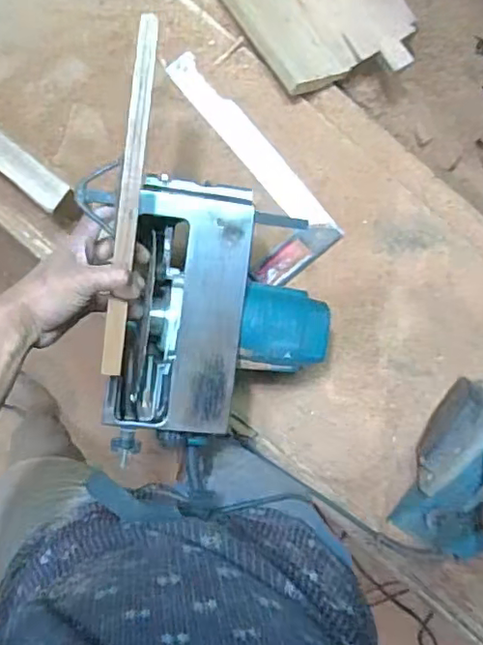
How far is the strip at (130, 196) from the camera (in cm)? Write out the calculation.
Edge pixels: (149, 14), (108, 377)
Actual size ~ 32.4 cm
Size in the image = sqrt((149 - 108)**2 + (377 - 14)**2) = 365 px
Focal length ~ 580 px
Depth = focal length * actual size / size in the image = 580 * 32.4 / 365 = 51.5 cm
